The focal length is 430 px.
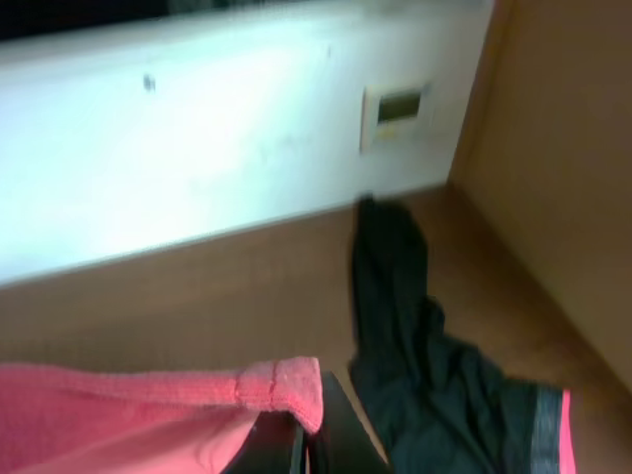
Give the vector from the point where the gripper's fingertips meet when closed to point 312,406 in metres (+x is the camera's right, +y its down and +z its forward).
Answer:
(0.002, -0.005, -0.020)

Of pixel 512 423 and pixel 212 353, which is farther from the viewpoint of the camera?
pixel 212 353

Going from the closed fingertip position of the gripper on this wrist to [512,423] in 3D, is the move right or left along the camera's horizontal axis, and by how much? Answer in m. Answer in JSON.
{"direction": "right", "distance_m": 0.269}

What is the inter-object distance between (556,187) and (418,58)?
31.0cm

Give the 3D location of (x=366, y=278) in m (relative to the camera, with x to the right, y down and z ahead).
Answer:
(0.090, 0.074, 0.765)

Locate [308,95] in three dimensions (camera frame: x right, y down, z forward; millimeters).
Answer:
(-12, -235, 710)

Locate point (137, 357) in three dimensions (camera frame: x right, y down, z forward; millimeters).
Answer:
(-288, 195, 681)

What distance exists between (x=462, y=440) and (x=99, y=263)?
27.40 inches

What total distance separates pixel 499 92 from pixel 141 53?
1.973 feet

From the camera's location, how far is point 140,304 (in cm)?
74.9

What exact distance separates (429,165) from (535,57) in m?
0.29

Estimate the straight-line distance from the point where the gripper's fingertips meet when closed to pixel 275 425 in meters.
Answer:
0.03

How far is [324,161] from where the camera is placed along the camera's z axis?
82.0cm

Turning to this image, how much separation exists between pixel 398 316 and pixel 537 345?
22.6 cm

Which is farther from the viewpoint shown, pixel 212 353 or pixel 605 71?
pixel 212 353

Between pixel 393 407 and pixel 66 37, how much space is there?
0.69 metres

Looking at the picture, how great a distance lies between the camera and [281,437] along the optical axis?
0.06 metres

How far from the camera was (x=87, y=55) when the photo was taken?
563 mm

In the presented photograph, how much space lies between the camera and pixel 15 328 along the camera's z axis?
717mm

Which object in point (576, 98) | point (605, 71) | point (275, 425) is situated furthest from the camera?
point (576, 98)

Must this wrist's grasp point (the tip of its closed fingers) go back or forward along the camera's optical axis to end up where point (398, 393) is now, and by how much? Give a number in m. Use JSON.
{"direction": "forward", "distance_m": 0.527}

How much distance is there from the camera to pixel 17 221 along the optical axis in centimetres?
69.9

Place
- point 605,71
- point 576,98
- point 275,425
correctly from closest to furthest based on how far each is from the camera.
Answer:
1. point 275,425
2. point 605,71
3. point 576,98

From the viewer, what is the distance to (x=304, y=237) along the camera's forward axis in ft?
2.81

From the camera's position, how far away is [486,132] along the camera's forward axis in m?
0.83

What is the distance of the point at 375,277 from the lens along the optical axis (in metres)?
0.77

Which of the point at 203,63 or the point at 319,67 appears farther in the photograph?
the point at 319,67
